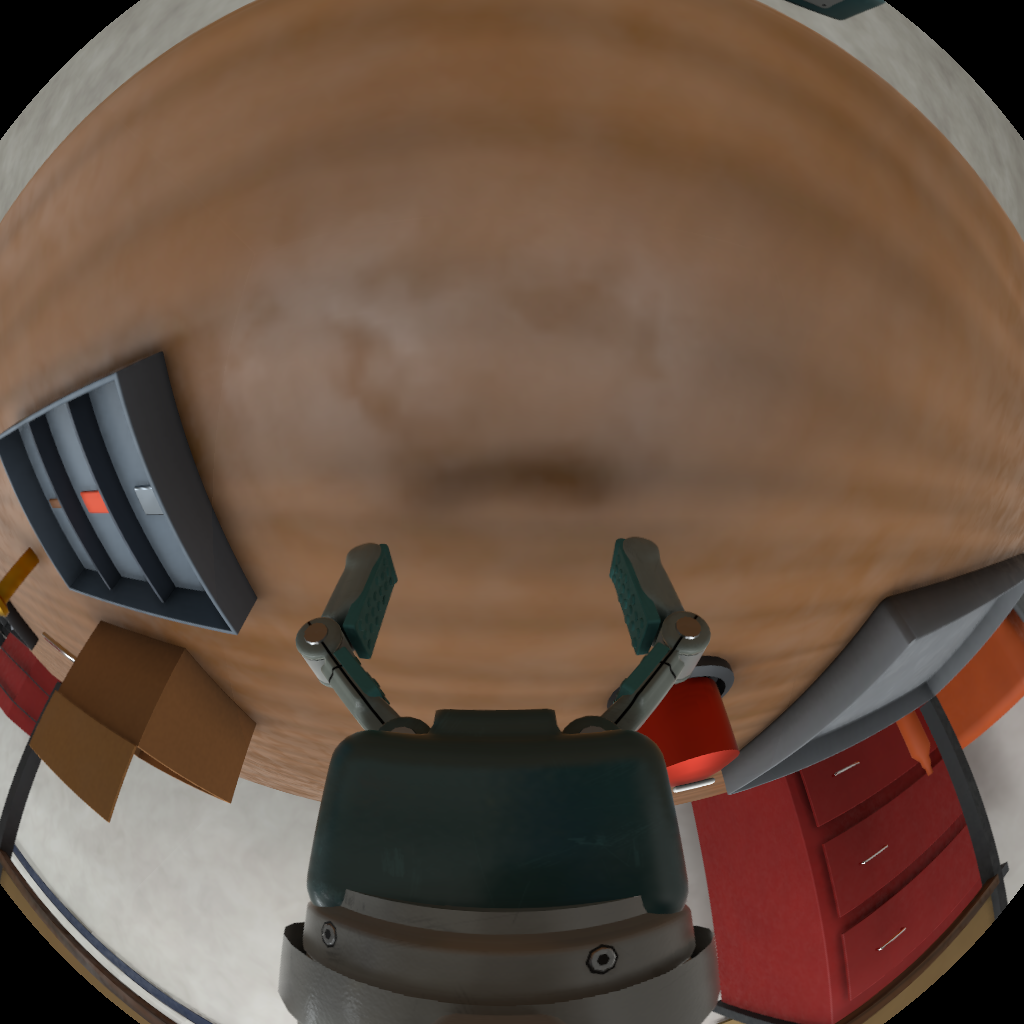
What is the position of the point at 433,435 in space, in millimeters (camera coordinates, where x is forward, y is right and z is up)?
(128, -27, 26)

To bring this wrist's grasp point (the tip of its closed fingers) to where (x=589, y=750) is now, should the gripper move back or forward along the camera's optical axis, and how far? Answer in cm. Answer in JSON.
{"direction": "back", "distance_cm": 6.9}

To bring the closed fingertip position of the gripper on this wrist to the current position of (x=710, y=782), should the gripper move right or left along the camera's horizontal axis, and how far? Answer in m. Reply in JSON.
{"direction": "right", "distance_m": 0.130}

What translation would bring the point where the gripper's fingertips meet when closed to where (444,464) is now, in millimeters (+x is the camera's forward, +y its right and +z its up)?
(16, -21, 32)

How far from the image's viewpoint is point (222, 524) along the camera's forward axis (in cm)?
14.9

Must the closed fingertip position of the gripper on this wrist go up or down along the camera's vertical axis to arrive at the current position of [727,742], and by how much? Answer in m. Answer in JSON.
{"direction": "down", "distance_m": 0.125}

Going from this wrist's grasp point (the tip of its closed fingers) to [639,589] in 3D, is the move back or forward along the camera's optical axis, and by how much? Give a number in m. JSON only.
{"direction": "back", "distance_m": 0.023}

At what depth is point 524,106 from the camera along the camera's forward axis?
65mm

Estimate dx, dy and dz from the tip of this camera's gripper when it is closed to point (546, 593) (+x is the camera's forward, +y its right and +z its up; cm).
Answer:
(5.4, 1.9, -2.3)

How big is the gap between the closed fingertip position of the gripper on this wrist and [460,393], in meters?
0.055

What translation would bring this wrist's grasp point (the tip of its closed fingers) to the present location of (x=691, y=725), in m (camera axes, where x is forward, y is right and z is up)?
(0.068, 0.111, -0.114)

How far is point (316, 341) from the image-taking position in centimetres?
10.7

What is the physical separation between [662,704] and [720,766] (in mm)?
60

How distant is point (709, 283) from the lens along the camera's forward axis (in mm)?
96

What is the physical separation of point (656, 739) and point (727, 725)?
0.048 m

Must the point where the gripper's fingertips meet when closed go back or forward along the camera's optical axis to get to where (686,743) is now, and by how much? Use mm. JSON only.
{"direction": "forward", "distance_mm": 60}

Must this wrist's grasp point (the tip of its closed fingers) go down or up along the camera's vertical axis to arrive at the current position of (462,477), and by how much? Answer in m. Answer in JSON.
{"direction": "up", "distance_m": 0.027}

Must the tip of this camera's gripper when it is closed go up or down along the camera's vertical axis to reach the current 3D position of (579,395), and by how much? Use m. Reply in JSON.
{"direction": "up", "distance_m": 0.053}

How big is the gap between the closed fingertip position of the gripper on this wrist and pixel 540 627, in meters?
0.084

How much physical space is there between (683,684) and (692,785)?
7.0 cm
